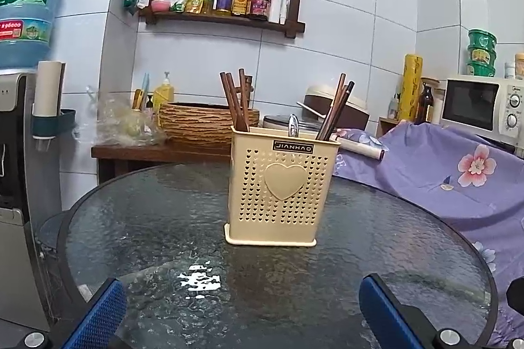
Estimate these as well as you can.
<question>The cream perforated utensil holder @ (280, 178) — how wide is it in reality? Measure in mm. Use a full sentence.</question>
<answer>The cream perforated utensil holder @ (280, 178) has a width of 135 millimeters.</answer>
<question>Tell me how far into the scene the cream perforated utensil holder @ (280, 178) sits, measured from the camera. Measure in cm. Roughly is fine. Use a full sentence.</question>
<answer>The range from the camera to the cream perforated utensil holder @ (280, 178) is 37 centimeters.</answer>
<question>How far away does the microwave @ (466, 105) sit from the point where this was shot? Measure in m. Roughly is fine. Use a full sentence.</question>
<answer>The camera sees the microwave @ (466, 105) at a depth of 0.89 meters.</answer>
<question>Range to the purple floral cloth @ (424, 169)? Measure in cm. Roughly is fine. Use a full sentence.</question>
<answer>The z-distance from the camera to the purple floral cloth @ (424, 169) is 93 centimeters.</answer>
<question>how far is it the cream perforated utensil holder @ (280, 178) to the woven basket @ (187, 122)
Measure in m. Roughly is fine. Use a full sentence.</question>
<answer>The cream perforated utensil holder @ (280, 178) and the woven basket @ (187, 122) are 0.65 meters apart.</answer>
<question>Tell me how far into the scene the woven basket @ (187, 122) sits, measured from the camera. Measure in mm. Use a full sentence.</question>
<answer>The woven basket @ (187, 122) lies at roughly 942 millimeters from the camera.</answer>
